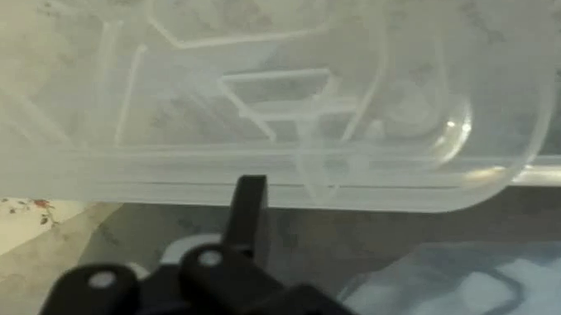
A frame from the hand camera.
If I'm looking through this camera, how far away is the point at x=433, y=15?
17.2 inches.
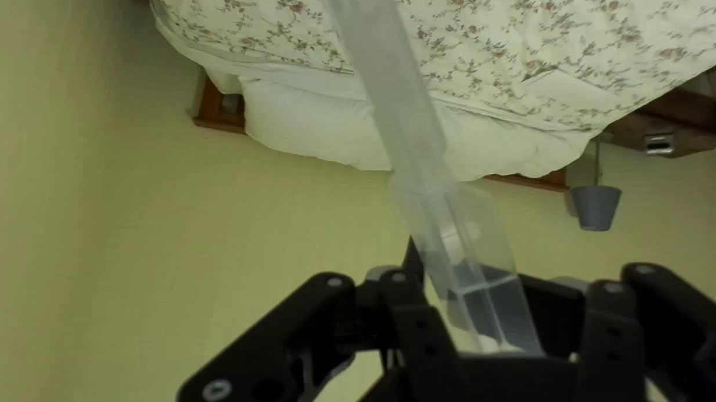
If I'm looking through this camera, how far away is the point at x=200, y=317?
68.6 inches.
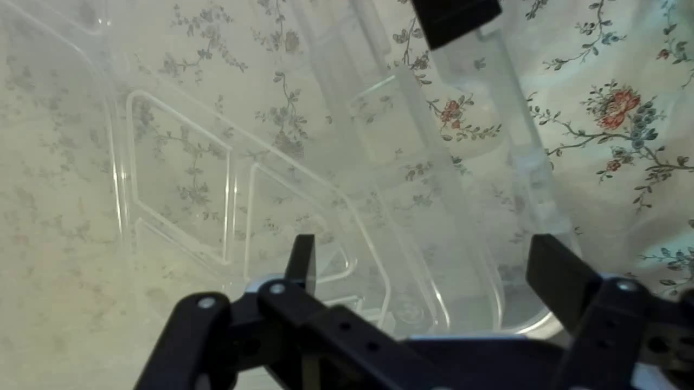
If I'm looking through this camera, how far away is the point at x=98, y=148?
25.2 inches.
